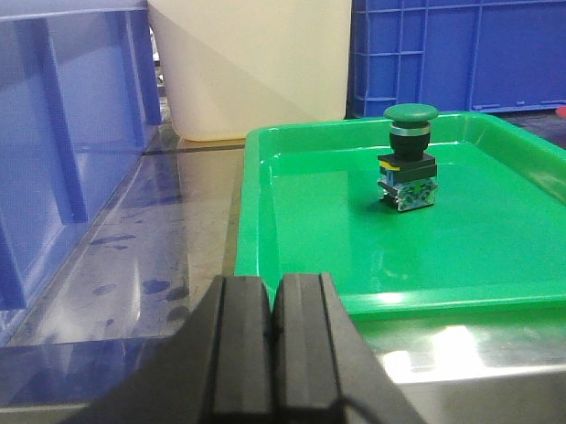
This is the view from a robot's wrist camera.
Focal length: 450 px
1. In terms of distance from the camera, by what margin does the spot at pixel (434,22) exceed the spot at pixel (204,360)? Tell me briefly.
Around 45.7 centimeters deeper.
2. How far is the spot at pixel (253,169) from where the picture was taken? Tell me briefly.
36.9 centimeters.
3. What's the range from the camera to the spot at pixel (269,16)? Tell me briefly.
48.8 centimeters.
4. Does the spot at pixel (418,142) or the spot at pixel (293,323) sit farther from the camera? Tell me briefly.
Probably the spot at pixel (418,142).
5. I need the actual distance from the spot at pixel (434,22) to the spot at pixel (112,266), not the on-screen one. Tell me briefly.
About 45.7 centimeters.
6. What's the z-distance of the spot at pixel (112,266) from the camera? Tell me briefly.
30.1 centimeters.
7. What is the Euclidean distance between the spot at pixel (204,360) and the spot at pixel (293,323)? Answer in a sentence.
It comes to 2.0 centimeters.
